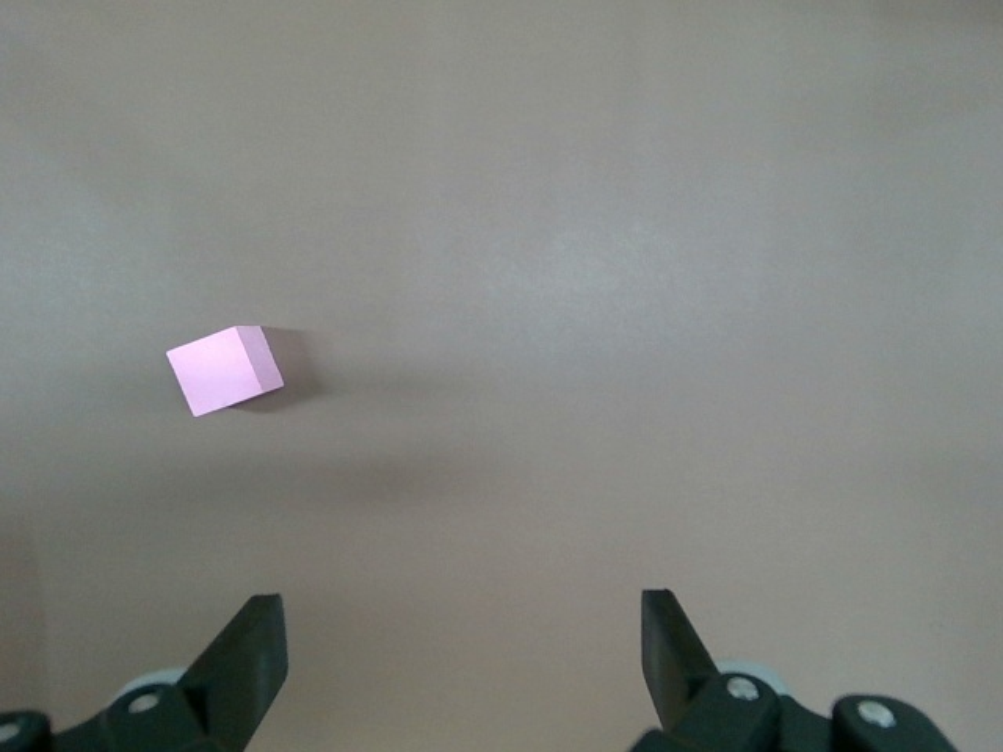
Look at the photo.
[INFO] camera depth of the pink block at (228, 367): 0.496 metres
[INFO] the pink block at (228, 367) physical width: 0.077 metres
